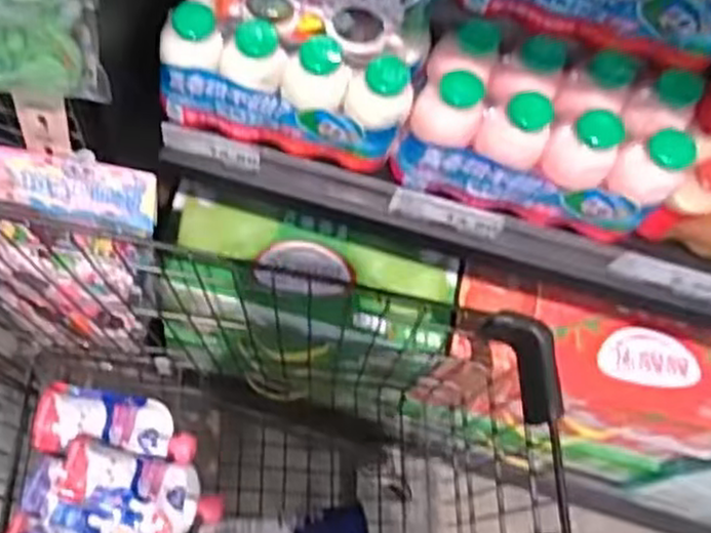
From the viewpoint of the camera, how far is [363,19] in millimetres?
593

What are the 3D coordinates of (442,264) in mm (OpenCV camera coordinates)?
(96, -2, 915)

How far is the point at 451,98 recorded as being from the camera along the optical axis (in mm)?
603

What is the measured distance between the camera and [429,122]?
62.2 cm

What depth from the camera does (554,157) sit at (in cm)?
62.4

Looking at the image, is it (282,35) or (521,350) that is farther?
(521,350)

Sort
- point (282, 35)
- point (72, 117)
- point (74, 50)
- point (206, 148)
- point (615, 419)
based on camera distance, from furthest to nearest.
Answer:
point (615, 419) → point (206, 148) → point (282, 35) → point (72, 117) → point (74, 50)

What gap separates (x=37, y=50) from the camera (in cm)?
43.0

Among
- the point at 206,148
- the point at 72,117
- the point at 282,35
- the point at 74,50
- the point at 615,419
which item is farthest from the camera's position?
the point at 615,419

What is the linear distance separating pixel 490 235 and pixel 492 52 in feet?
0.51

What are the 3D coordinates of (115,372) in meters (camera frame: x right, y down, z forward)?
(-0.291, 0.129, 0.880)

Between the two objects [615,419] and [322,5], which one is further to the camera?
[615,419]

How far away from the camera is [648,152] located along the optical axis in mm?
610

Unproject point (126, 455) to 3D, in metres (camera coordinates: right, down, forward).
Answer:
(-0.251, 0.207, 0.799)

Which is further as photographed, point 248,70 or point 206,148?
point 206,148

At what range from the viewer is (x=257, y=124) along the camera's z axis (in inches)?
25.42

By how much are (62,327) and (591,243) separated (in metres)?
0.55

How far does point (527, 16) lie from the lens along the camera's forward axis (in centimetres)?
62.9

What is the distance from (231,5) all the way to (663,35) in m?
0.33

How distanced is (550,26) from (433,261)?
13.44 inches

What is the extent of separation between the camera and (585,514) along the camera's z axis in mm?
1325

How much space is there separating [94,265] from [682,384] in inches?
25.45

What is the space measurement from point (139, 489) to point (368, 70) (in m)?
0.50
